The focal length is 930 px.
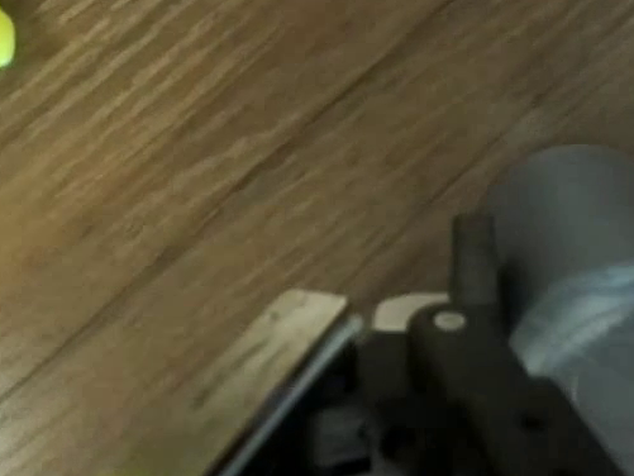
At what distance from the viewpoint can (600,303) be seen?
0.14m

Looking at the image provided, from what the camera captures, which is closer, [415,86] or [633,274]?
[633,274]

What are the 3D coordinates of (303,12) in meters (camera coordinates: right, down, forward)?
(-0.003, -0.045, 0.184)

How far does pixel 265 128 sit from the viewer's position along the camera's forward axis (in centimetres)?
19.2

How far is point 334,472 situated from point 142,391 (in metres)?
0.10

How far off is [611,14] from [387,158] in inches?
2.21

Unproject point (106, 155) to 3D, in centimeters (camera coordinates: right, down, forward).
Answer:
(-4.1, -1.7, 19.3)

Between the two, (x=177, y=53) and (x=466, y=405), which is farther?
(x=177, y=53)

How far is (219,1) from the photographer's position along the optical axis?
7.18 inches

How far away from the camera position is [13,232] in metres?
0.20

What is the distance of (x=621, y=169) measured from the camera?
18.1cm

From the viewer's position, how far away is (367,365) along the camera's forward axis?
124 mm

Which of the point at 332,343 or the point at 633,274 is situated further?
the point at 633,274

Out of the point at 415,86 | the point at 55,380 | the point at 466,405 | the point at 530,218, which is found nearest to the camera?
the point at 466,405

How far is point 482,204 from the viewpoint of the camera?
199mm

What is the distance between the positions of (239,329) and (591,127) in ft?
0.29

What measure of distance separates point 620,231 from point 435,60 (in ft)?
0.19

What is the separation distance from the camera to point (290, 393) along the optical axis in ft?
0.36

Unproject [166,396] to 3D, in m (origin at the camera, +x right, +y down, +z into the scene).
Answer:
(-0.032, 0.035, 0.214)

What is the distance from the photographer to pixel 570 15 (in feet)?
0.61

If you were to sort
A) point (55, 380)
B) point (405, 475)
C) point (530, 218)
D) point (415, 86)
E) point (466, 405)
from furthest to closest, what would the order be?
point (55, 380) > point (415, 86) > point (530, 218) > point (405, 475) > point (466, 405)

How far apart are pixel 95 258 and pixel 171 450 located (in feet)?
0.34

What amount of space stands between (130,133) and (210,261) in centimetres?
3.2
